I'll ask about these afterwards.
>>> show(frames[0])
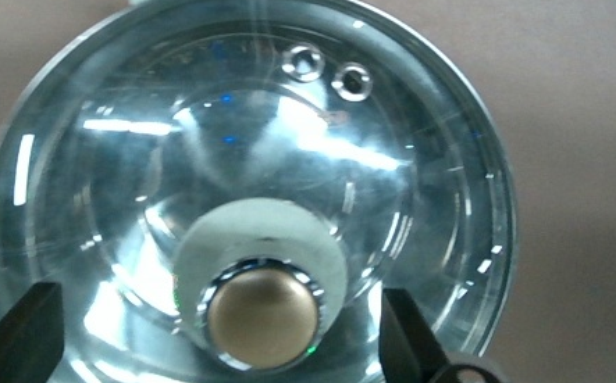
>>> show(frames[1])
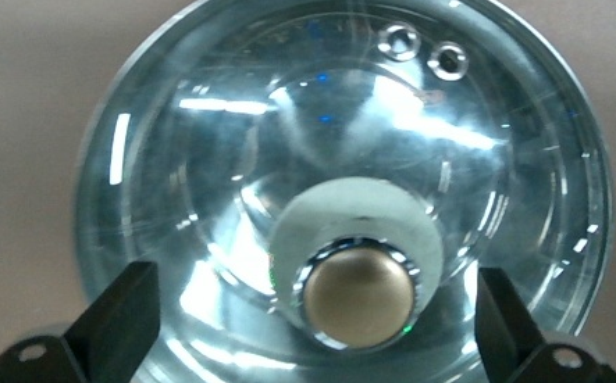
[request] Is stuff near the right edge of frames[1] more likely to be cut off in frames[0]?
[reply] No
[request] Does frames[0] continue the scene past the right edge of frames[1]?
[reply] Yes
